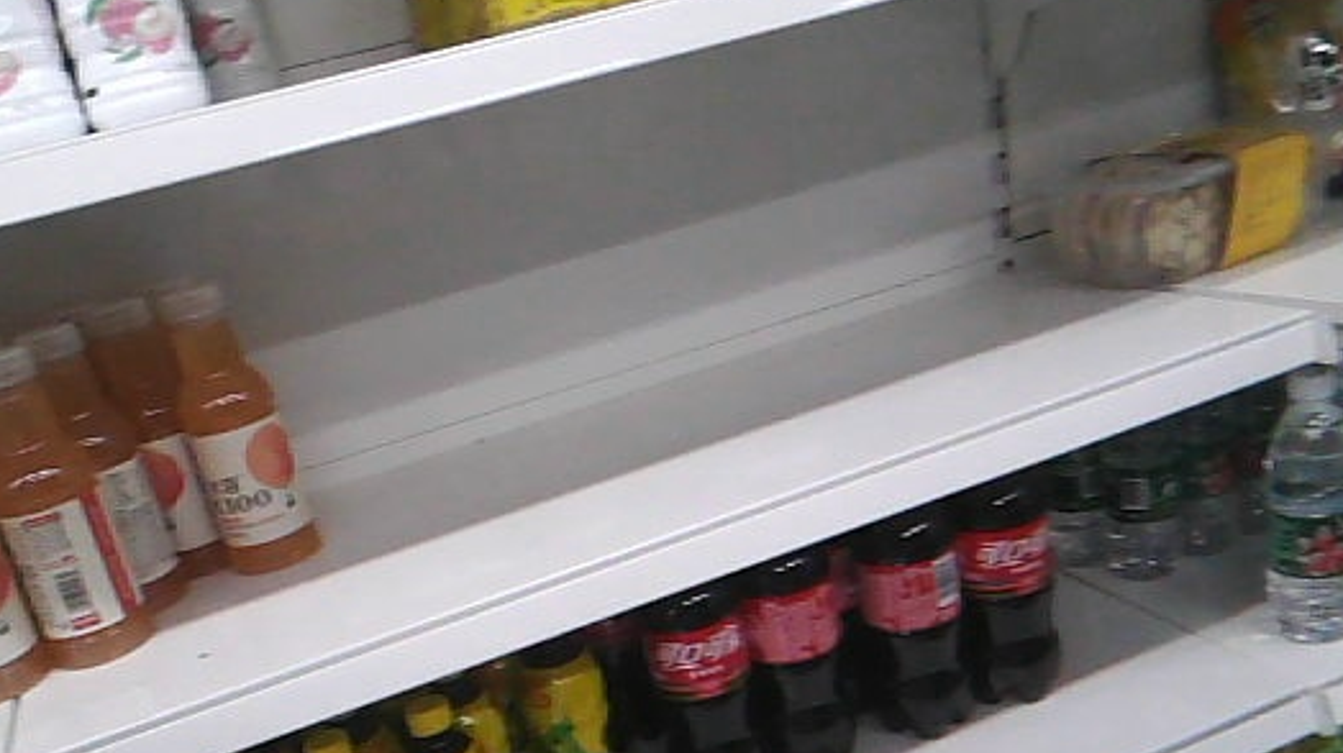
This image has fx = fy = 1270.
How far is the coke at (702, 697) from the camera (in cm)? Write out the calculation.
True span ≈ 6.2 cm
Edge pixels: (664, 705), (744, 689)
Apparent span = √((744 − 664)² + (705 − 689)²) = 82 px
Depth = focal length × true span ÷ apparent span = 1270 × 6.2 ÷ 82 = 96.0 cm
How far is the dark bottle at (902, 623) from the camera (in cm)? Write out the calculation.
True span ≈ 6.6 cm
Edge pixels: (870, 627), (956, 618)
Apparent span = √((956 − 870)² + (627 − 618)²) = 86 px
Depth = focal length × true span ÷ apparent span = 1270 × 6.6 ÷ 86 = 97.5 cm
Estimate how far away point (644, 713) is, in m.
1.054
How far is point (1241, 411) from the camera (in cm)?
116.5
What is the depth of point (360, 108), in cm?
62.9
